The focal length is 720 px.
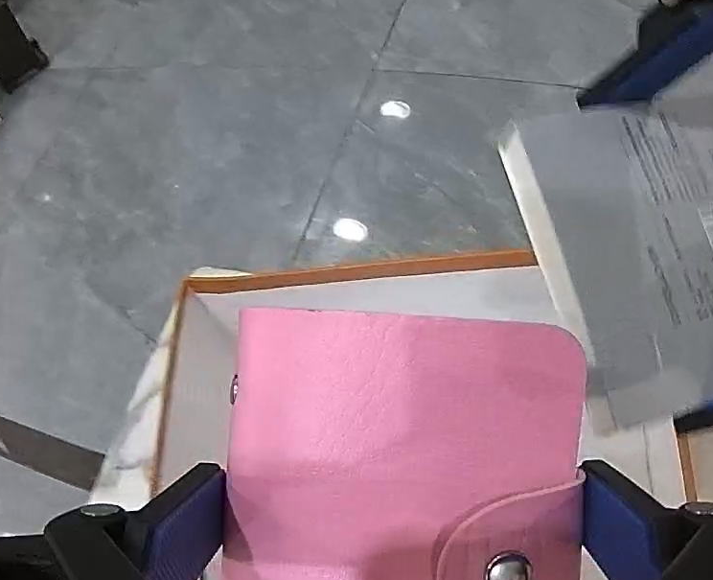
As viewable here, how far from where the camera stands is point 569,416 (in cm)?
12.1

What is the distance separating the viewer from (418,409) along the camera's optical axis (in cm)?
12.4

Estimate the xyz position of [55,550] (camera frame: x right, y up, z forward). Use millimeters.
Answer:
(-41, -35, 86)

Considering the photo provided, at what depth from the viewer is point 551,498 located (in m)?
0.12

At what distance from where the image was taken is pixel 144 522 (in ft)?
0.34

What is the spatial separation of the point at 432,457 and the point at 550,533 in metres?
0.03

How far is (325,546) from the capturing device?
121 millimetres

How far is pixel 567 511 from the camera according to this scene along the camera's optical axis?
0.12m

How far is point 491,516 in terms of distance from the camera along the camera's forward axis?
11.8 cm

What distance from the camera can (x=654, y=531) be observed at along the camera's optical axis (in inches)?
3.79

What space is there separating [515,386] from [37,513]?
3.457 feet

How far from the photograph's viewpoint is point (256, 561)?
12.4 centimetres

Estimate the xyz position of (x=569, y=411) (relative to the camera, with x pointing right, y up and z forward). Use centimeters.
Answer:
(3.7, -2.2, 12.1)

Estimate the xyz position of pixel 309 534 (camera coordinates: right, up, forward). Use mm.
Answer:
(-9, -43, 122)
